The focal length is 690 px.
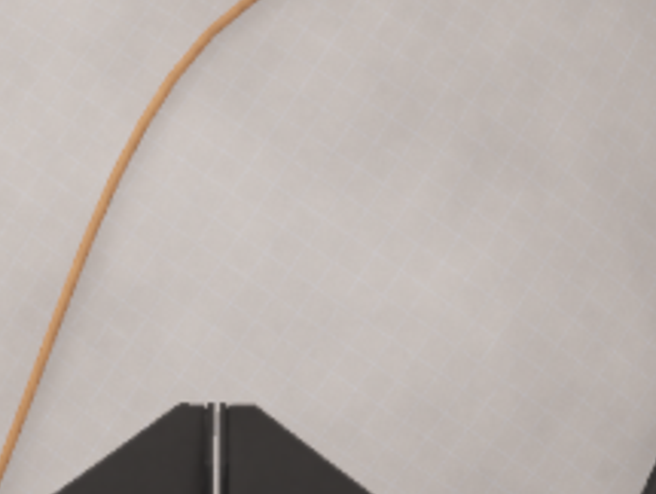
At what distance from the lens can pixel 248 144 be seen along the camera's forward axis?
207 mm

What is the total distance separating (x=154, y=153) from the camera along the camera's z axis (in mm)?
206

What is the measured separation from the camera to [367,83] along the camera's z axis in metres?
0.21

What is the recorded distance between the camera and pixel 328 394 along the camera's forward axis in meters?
0.21

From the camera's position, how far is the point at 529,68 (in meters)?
0.21
